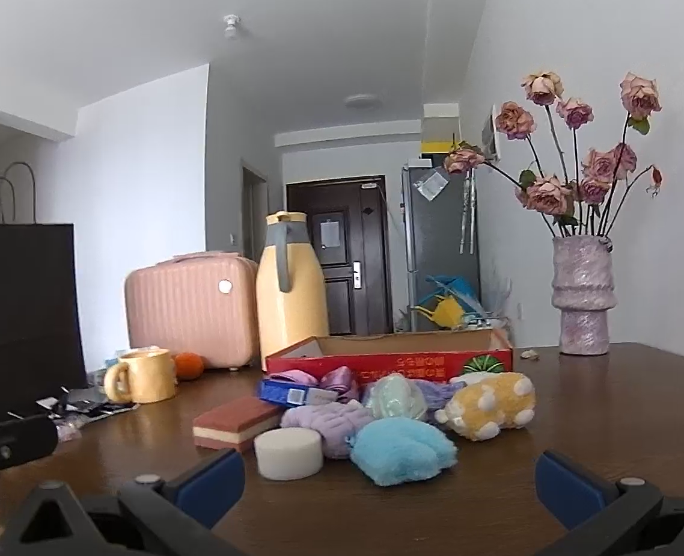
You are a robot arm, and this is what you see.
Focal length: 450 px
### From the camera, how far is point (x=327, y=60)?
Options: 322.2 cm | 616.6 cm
322.2 cm

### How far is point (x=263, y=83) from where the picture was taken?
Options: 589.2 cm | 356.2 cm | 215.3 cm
356.2 cm

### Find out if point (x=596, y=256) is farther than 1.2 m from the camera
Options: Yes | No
No

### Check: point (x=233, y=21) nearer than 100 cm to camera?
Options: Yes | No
No

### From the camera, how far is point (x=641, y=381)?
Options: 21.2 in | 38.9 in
21.2 in

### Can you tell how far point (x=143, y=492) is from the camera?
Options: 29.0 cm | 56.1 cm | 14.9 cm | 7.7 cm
7.7 cm

